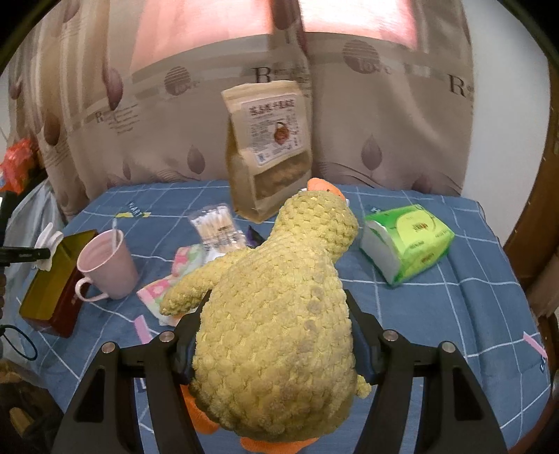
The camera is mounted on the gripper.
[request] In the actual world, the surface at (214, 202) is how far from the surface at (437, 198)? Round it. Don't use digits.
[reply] fifty-four centimetres
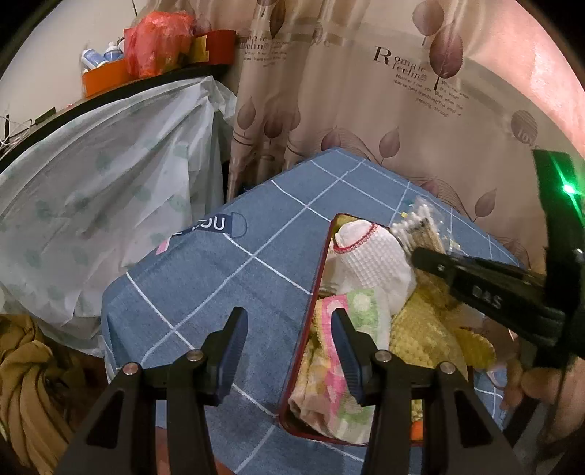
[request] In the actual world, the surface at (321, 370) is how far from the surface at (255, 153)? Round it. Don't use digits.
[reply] sixty-four centimetres
